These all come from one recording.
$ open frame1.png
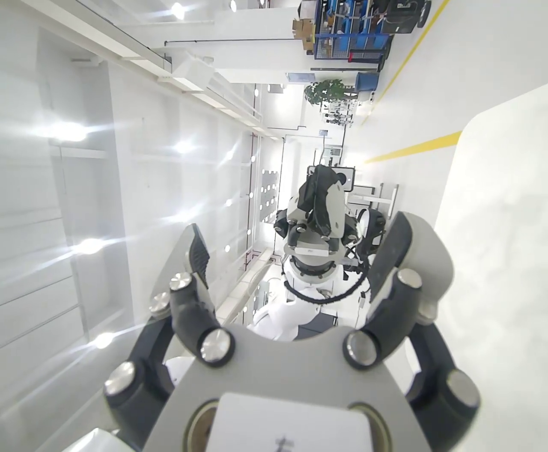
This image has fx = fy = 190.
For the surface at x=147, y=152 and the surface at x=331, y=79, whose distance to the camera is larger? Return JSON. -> {"result": "surface at x=331, y=79"}
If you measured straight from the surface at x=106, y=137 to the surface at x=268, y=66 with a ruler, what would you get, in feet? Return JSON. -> {"result_ft": 13.7}
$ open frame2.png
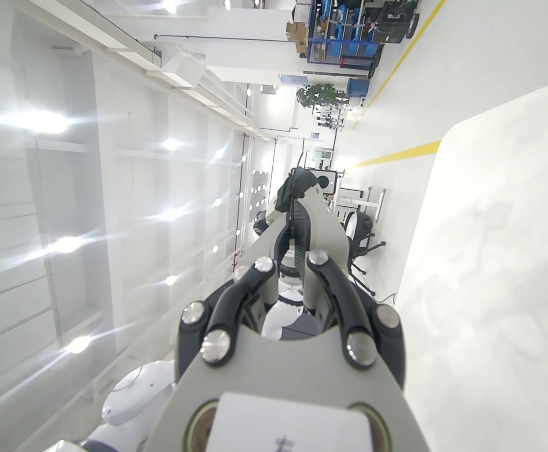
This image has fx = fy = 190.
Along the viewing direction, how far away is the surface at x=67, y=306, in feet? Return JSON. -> {"result_ft": 12.4}
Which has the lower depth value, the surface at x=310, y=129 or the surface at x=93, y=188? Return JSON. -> {"result": "surface at x=93, y=188"}
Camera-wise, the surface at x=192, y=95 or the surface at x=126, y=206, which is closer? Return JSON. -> {"result": "surface at x=126, y=206"}
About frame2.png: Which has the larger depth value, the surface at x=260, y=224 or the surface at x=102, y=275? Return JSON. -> {"result": "surface at x=102, y=275"}
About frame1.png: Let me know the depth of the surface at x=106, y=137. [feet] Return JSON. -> {"result_ft": 13.2}
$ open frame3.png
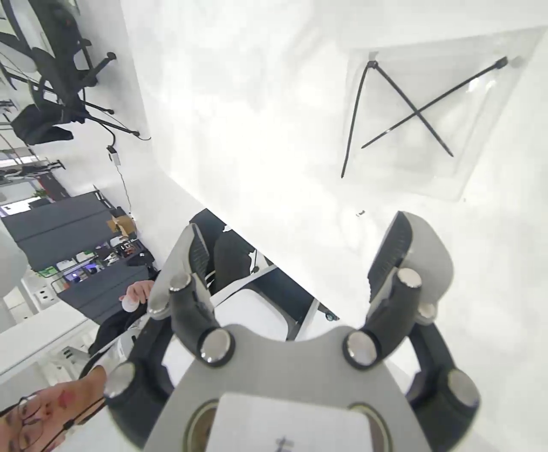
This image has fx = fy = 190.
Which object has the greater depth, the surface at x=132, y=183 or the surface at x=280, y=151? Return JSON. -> {"result": "surface at x=132, y=183"}
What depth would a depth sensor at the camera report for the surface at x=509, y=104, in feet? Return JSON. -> {"result_ft": 0.4}
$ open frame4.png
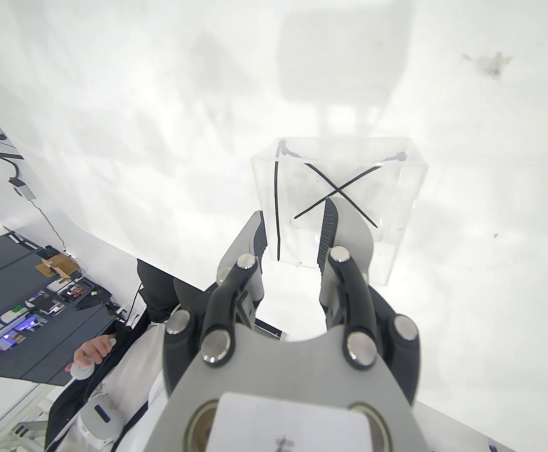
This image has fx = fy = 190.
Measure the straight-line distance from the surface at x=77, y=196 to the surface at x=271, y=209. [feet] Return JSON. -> {"result_ft": 1.2}
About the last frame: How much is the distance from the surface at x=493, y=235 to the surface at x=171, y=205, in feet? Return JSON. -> {"result_ft": 1.0}
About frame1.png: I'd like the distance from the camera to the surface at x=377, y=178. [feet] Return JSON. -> {"result_ft": 12.3}
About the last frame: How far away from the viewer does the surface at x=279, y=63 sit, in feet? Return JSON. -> {"result_ft": 0.4}
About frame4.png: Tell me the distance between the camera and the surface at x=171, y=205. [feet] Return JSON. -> {"result_ft": 0.8}
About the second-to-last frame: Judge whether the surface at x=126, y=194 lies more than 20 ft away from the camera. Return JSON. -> {"result": false}
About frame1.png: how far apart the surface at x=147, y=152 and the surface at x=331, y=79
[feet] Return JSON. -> {"result_ft": 17.2}
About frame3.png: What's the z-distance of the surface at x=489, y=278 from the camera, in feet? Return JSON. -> {"result_ft": 0.6}
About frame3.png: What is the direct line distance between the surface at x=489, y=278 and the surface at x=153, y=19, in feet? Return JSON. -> {"result_ft": 1.7}
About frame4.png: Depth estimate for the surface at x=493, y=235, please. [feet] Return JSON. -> {"result_ft": 0.4}
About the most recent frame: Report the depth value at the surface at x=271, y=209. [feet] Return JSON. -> {"result_ft": 0.6}
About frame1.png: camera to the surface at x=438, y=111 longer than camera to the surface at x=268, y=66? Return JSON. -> {"result": false}
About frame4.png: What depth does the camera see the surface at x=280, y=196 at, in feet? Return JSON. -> {"result_ft": 0.6}
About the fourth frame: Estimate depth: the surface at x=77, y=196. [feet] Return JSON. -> {"result_ft": 1.0}
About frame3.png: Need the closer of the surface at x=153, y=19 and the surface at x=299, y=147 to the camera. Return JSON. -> {"result": "surface at x=299, y=147"}
